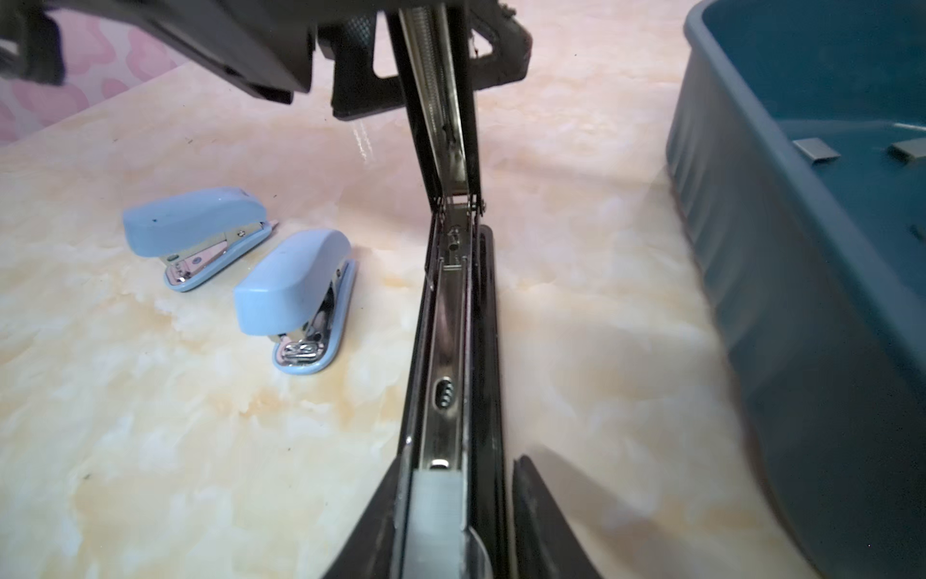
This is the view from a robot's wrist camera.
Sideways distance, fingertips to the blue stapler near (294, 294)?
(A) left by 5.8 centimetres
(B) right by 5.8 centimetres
(A)
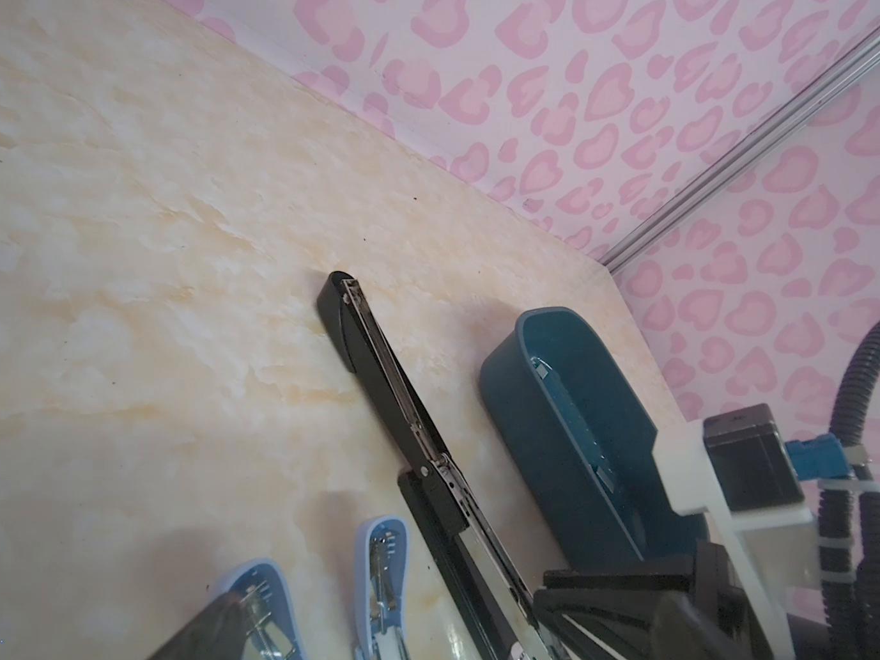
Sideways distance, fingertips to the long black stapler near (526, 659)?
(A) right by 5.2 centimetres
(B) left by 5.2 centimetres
(A)
